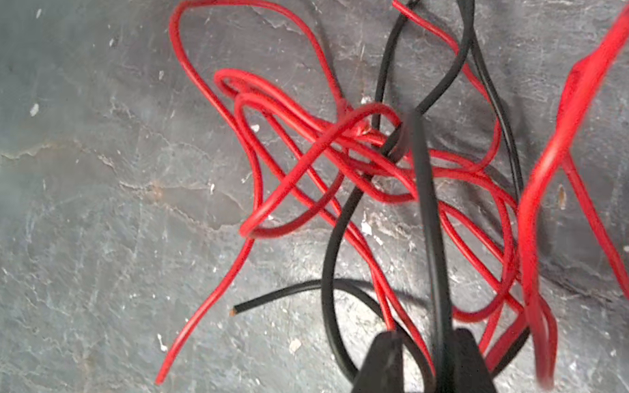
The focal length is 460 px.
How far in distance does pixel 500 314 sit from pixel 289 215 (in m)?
0.097

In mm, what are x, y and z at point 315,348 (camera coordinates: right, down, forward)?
(3, 55, 203)

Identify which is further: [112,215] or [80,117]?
[80,117]

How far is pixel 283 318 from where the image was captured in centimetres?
21.3

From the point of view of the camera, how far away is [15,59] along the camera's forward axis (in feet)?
1.120

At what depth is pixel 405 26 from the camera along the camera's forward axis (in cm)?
18.0

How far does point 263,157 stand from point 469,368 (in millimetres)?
146

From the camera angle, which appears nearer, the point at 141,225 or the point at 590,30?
the point at 590,30

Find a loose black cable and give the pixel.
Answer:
[430,207]

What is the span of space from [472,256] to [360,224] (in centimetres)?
4.8

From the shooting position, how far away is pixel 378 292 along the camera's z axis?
184 mm

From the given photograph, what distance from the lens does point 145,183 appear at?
26.5cm

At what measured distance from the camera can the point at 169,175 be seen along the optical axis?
0.839ft

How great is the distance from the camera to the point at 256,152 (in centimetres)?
21.3

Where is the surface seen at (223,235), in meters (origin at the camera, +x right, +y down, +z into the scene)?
(-0.038, 0.014, 0.233)

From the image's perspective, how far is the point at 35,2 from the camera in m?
0.333

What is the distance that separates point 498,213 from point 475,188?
0.041 feet

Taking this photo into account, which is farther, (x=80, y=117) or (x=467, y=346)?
(x=80, y=117)
